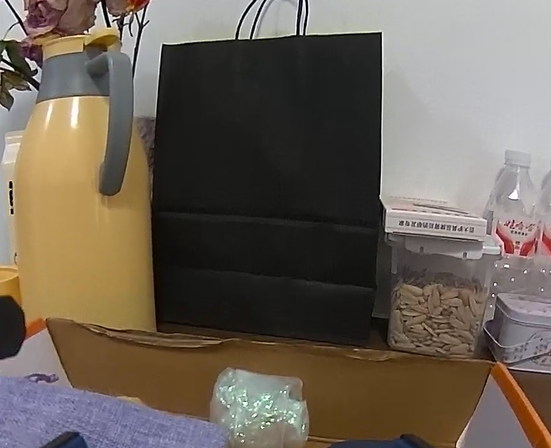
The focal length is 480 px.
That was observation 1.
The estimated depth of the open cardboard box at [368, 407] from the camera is 293 millimetres.
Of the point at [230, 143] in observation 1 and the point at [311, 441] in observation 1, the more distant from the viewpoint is the point at [230, 143] in observation 1.
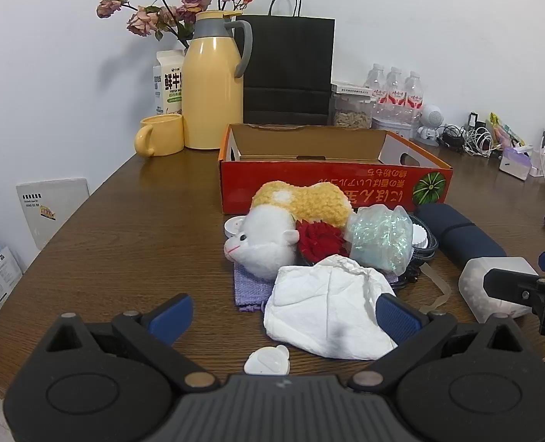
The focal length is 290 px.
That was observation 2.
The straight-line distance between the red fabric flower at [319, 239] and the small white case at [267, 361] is 105 millimetres.
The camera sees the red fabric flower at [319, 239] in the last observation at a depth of 233 millimetres.
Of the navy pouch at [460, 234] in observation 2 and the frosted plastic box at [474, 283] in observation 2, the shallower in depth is the frosted plastic box.
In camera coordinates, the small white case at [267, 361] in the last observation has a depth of 175 millimetres.
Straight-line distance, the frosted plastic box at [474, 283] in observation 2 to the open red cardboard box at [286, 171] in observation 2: 238 millimetres.
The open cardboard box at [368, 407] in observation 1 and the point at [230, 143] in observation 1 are 322 millimetres apart.
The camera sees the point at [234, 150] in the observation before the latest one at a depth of 513 millimetres.
